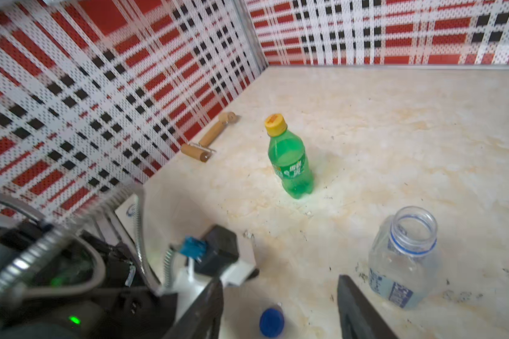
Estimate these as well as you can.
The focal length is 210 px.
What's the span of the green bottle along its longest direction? around 15.2cm
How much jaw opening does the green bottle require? Around 5.8cm across.
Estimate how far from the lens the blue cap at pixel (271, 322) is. It's 28.5cm away.
